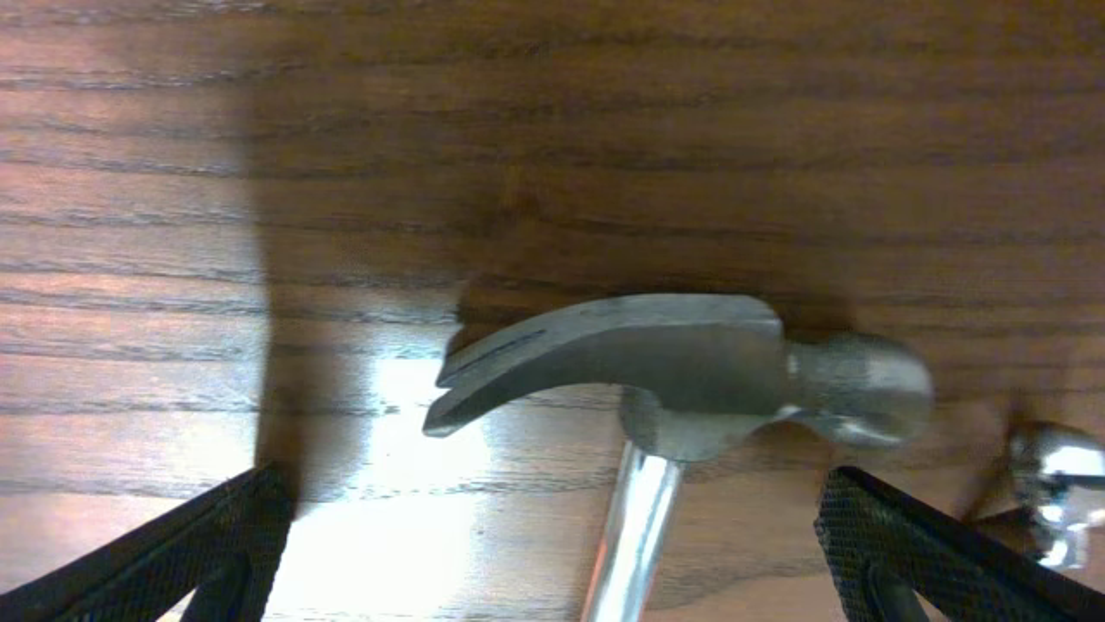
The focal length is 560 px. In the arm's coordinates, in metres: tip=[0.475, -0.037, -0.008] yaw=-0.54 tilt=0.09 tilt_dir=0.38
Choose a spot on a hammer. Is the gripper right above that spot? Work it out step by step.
Hammer: pixel (715, 379)
Going straight down, the gripper lands at: (545, 500)
Offset right in the image ≈ 0.022 m
Offset up in the image ≈ 0.031 m
Image right, in the arm's axes = (cos(yaw), sin(yaw)) = (cos(-0.54), sin(-0.54)) = (0.858, -0.514)
Image up, in the arm's axes = (-sin(yaw), cos(yaw)) = (0.514, 0.858)
Move = offset right × image right + offset up × image up = 0.022 × (0.858, -0.514) + 0.031 × (0.514, 0.858) = (0.035, 0.015) m
Goal = tip + move = (0.475, -0.037) + (0.035, 0.015) = (0.510, -0.022) m
Distance to move = √(0.035² + 0.015²) = 0.038 m
Lined up (within 0.02 m)? 0.038 ≥ 0.02, so no
